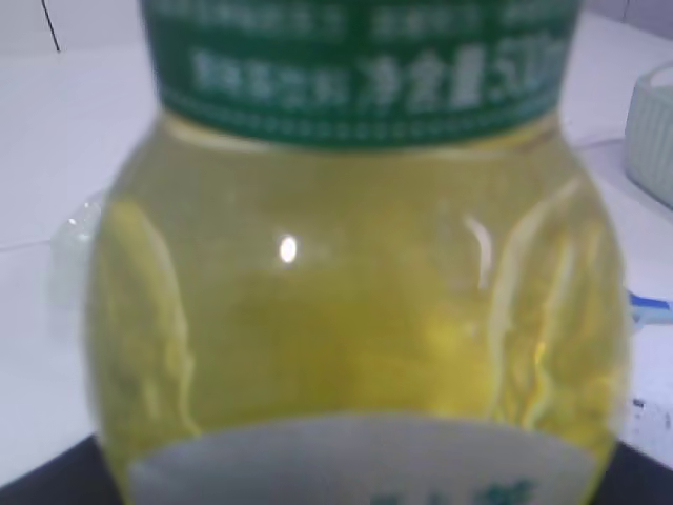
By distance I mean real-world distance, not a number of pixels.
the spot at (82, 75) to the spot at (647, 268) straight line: 31.7 in.
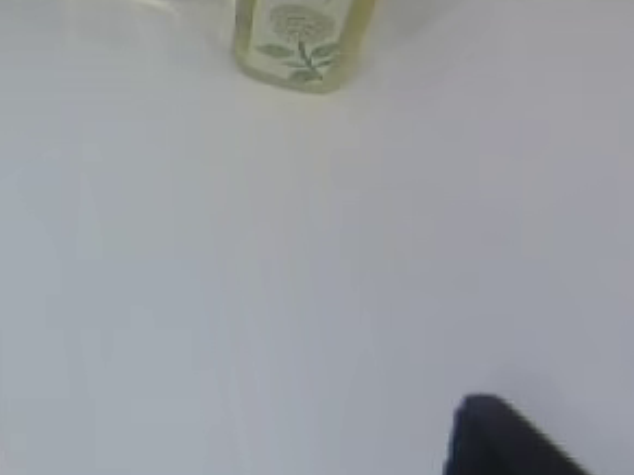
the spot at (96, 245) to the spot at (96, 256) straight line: 0.2 in.
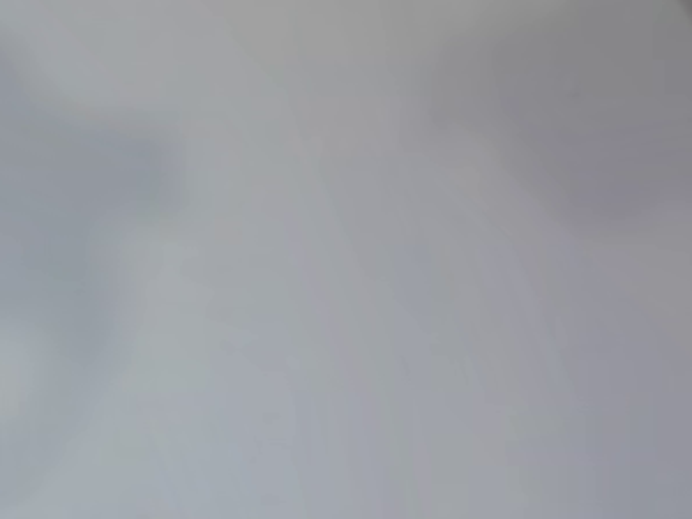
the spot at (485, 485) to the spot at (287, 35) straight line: 4.5 in.
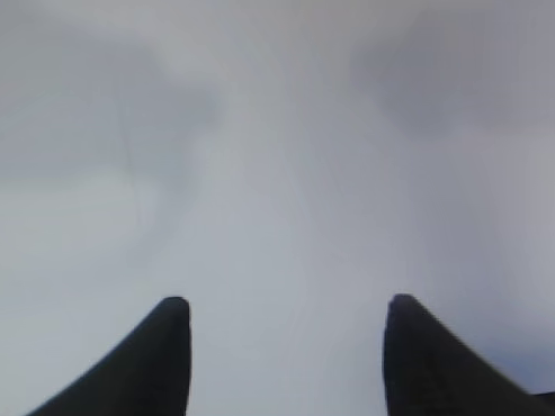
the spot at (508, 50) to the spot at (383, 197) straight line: 3.7 in.
